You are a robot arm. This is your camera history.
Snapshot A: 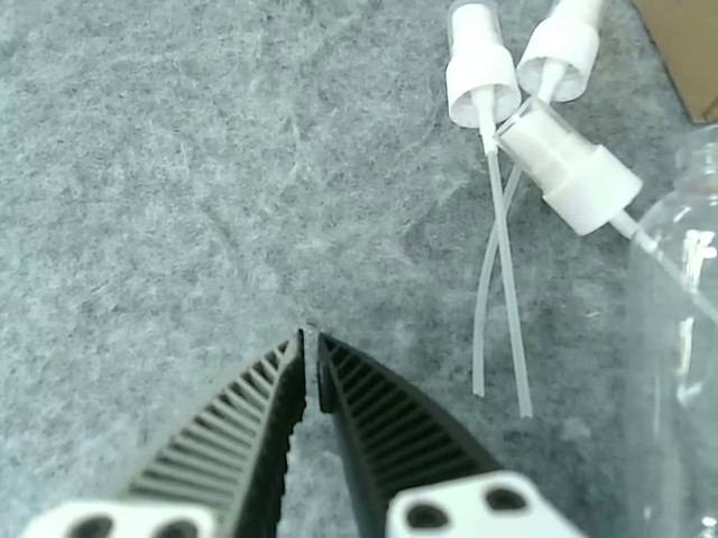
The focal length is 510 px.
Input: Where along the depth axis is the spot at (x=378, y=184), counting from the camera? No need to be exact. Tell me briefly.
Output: The spot at (x=378, y=184) sits about 7 inches away.
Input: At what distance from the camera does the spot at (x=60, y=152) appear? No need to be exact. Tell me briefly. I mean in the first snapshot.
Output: Depth: 8 inches.
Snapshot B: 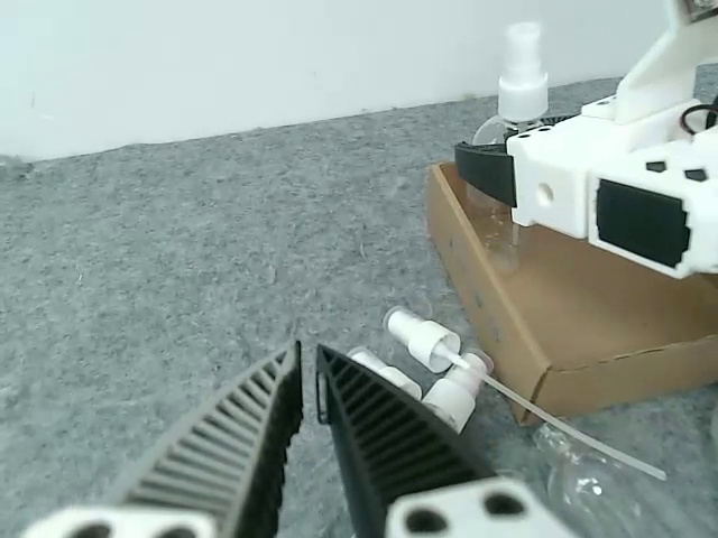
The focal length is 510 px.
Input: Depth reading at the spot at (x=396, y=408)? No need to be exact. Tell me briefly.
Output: Roughly 4 inches.
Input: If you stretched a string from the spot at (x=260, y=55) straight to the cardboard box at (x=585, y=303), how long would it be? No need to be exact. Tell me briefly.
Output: Around 12 inches.
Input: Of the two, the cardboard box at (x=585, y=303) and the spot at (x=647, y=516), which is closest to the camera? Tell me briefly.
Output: The spot at (x=647, y=516), by the look of it.
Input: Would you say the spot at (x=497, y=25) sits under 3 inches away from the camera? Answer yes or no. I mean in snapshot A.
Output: no
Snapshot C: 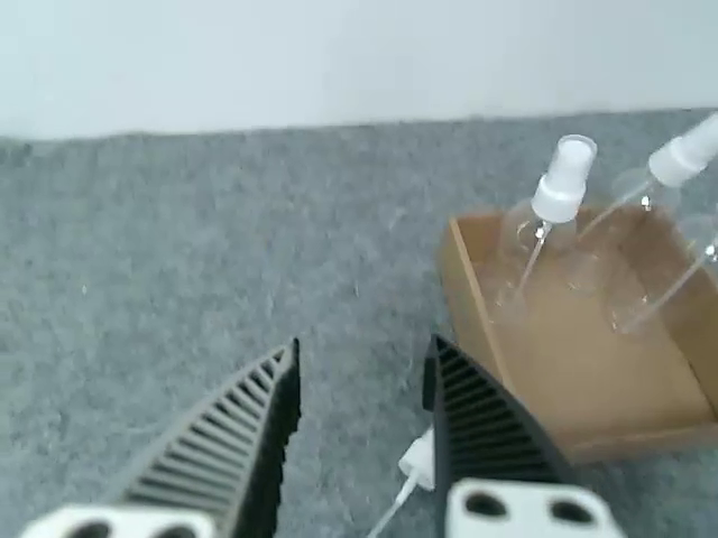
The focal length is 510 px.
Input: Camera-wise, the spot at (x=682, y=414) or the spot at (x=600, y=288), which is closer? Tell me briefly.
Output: The spot at (x=682, y=414) is in front.
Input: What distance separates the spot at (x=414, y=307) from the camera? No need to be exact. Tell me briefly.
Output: About 13 inches.
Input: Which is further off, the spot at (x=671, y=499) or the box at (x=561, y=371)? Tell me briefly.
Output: That would be the box at (x=561, y=371).
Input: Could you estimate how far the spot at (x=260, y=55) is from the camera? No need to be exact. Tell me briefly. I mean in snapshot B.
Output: Its depth is about 17 inches.
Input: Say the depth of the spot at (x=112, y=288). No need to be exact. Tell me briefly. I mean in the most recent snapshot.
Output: That's 13 inches.
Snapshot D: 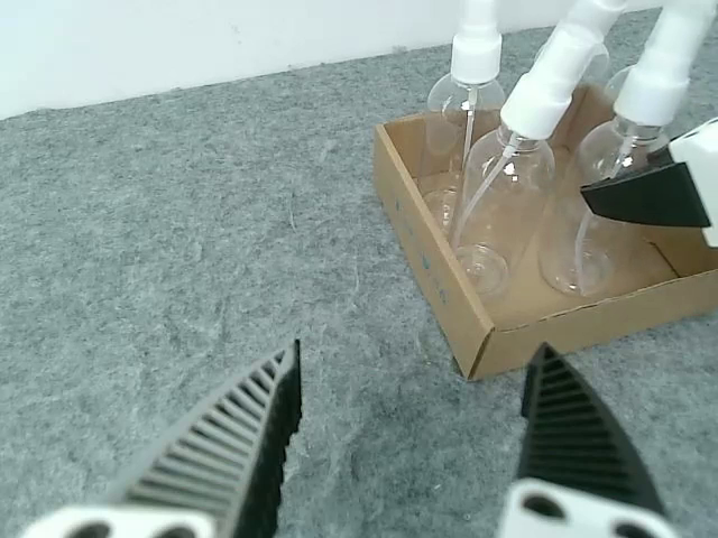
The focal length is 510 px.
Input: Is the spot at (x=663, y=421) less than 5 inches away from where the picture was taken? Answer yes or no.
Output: no
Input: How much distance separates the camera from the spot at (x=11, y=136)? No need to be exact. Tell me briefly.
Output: Around 15 inches.
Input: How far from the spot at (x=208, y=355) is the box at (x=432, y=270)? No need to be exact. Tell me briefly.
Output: About 5 inches apart.
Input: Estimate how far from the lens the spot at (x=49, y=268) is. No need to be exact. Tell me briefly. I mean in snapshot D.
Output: About 12 inches from the camera.
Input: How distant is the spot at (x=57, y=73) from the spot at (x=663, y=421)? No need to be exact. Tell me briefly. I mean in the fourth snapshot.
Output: 18 inches
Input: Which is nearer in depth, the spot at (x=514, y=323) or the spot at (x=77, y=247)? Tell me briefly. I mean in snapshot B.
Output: The spot at (x=514, y=323) is the nearer one.
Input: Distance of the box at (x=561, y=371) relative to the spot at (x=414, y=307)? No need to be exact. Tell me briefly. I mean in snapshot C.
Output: About 4 inches, straight-line.
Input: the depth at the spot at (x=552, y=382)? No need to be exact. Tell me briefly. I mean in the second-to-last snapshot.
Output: The spot at (x=552, y=382) sits about 12 inches away.
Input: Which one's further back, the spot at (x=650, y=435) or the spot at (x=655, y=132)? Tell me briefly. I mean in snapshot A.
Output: The spot at (x=655, y=132) is the farther one.
